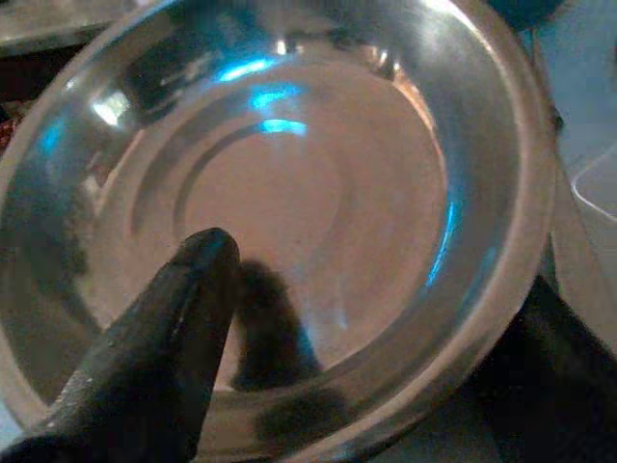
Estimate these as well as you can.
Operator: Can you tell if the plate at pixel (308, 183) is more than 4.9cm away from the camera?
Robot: Yes
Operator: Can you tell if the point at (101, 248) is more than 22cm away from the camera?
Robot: No
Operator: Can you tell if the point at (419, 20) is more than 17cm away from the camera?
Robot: No
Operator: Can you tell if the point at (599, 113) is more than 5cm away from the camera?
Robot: Yes
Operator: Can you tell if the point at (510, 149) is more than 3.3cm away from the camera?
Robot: Yes
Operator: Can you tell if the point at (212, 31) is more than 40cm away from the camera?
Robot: No
